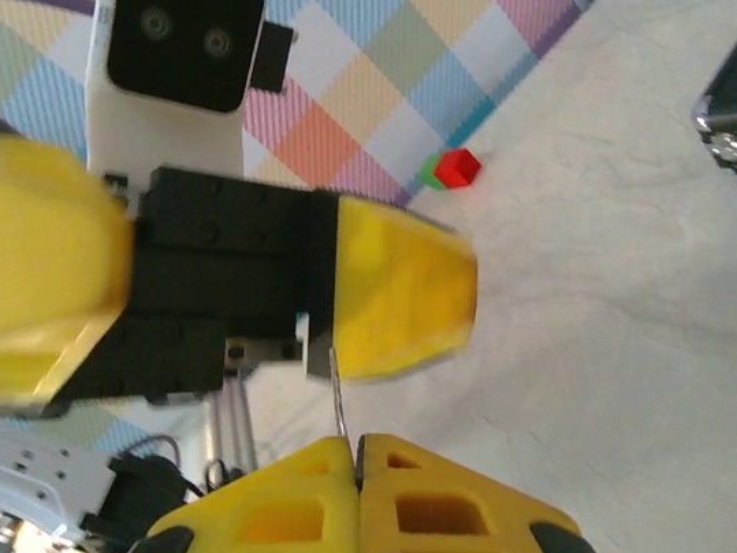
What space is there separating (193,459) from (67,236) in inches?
27.11

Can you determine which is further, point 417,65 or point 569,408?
point 417,65

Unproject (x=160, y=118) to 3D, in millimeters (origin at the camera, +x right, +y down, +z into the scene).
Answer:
(-63, -48, 160)

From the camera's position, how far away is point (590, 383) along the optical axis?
359 millimetres

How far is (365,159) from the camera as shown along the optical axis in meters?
0.741

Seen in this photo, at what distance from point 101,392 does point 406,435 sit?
1.108 ft

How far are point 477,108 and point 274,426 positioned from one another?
0.508m

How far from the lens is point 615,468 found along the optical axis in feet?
1.030

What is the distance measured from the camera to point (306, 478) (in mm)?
76

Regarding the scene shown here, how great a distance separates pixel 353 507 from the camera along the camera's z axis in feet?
0.222

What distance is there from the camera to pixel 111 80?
0.149 m

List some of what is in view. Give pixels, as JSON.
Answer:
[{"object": "key", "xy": [342, 407]}]

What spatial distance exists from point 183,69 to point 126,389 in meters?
0.095

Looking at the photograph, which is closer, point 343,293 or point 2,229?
point 2,229

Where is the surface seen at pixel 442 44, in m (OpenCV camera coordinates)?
(0.099, -0.310, 0.713)

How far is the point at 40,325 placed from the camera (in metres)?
0.075

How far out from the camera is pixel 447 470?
0.078m

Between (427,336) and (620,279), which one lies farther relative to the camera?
(620,279)
